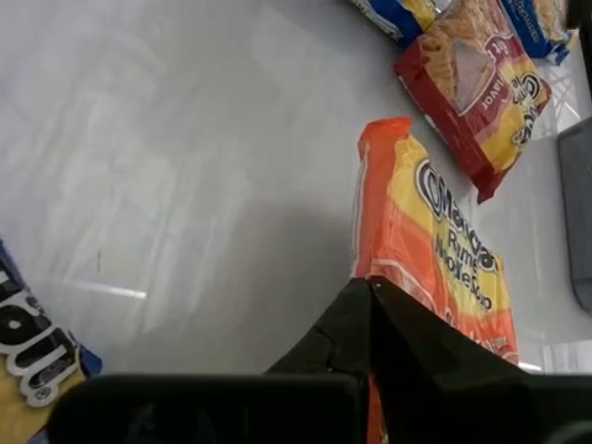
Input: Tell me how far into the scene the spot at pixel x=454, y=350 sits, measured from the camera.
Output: 6 centimetres
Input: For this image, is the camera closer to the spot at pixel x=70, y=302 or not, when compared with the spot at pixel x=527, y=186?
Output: Yes
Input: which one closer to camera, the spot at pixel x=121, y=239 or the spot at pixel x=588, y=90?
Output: The spot at pixel x=121, y=239
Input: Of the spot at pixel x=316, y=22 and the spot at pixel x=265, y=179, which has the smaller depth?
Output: The spot at pixel x=265, y=179
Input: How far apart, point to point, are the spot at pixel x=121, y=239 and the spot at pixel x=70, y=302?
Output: 2 centimetres
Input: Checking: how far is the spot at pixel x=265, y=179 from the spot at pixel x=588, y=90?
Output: 50 centimetres
